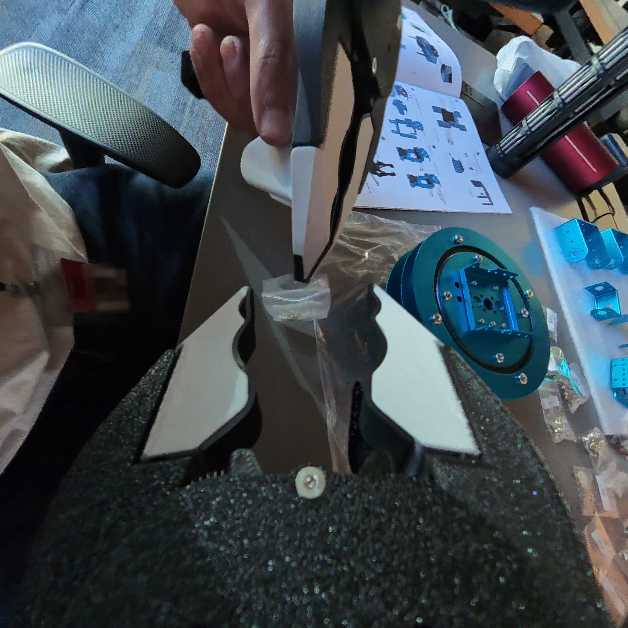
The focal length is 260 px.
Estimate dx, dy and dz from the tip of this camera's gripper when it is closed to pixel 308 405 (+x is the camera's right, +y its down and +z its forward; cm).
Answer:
(-0.3, 8.1, 3.7)

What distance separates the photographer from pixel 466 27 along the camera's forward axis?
0.882 m

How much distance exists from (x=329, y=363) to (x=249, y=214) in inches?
5.51

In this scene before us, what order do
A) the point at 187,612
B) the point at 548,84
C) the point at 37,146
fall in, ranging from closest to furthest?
the point at 187,612 → the point at 37,146 → the point at 548,84

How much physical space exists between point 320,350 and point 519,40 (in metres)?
0.653

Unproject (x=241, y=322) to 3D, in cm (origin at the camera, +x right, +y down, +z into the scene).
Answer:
(-2.8, 0.3, 10.2)

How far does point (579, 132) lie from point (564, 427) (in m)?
0.460

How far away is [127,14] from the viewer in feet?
3.868

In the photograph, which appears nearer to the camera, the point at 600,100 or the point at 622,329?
the point at 600,100

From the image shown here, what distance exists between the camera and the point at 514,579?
0.132 feet

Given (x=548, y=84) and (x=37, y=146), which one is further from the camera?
(x=548, y=84)

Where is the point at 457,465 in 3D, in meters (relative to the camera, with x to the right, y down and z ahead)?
(0.032, 0.033, 0.058)

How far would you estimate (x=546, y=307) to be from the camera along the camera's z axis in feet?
1.072

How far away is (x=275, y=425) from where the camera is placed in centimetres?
17.7

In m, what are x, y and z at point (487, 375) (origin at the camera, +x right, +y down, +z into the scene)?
(0.103, 0.037, 0.157)

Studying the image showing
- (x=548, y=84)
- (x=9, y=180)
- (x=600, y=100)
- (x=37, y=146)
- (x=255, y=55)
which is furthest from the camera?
(x=548, y=84)

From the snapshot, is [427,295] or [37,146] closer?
[427,295]

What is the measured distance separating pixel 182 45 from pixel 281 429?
71.52 inches

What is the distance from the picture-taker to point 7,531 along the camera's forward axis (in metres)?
0.228

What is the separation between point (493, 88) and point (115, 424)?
715mm

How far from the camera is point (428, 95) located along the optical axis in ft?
1.240

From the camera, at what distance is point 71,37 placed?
3.427ft

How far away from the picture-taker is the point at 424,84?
384mm

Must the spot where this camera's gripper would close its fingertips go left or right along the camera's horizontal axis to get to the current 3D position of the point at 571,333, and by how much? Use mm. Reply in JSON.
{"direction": "right", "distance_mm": 327}

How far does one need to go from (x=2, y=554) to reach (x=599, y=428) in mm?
596

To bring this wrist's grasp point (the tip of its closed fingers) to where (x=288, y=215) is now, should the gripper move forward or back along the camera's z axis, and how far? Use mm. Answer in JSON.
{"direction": "forward", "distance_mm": 82}

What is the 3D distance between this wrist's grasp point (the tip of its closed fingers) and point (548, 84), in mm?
575
